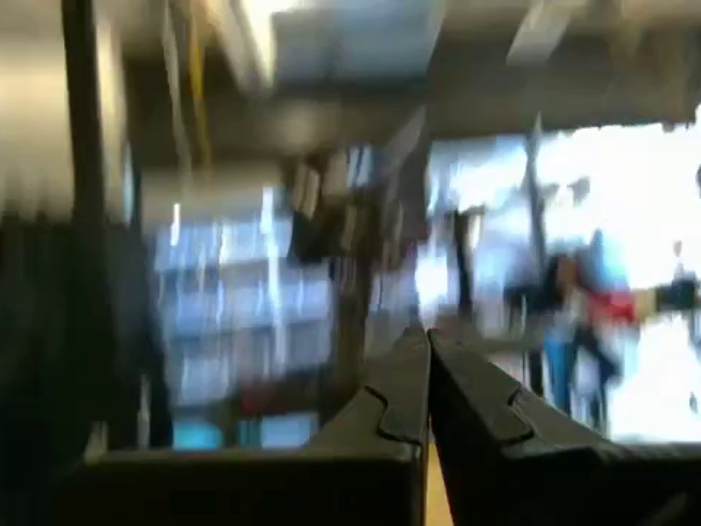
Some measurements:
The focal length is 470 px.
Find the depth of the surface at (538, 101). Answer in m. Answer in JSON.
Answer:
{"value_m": 2.74}
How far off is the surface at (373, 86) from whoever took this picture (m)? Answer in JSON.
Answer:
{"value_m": 2.68}
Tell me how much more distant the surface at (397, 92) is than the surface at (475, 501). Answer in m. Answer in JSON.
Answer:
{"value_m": 2.61}
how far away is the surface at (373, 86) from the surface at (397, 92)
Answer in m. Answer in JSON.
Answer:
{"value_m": 0.14}
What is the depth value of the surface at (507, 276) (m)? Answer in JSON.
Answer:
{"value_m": 2.65}
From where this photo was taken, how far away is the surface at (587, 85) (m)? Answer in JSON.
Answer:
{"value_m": 2.73}
